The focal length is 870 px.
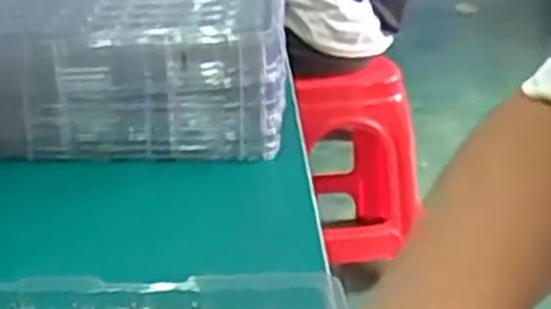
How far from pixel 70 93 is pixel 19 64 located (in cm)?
4.7

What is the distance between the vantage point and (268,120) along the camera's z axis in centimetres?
69.2

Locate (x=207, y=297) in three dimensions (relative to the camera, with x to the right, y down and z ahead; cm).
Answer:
(-3.6, 7.5, 45.4)

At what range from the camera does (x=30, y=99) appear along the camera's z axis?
0.676 meters

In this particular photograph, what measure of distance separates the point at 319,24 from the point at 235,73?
47.18 inches

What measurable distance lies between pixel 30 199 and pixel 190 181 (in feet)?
0.431

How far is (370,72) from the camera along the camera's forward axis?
1.874 meters

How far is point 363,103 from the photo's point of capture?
1897mm

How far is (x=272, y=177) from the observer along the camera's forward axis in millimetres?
701

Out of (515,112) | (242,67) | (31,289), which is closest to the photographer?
(515,112)

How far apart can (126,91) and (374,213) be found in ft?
5.110

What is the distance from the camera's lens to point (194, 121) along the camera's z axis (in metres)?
0.688

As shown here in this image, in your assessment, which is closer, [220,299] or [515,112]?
[515,112]

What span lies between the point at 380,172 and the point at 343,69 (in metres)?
0.325

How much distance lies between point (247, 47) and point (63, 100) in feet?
0.501

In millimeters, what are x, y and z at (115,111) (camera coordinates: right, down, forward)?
(-127, -35, 681)

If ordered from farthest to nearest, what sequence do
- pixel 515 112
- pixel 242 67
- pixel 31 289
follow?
pixel 242 67 > pixel 31 289 > pixel 515 112

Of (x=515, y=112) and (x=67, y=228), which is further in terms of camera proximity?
(x=67, y=228)

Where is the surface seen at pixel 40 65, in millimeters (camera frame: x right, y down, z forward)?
(-186, -71, 671)

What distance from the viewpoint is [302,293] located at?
0.460m

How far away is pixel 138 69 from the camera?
2.212 feet

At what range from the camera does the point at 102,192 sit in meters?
0.692
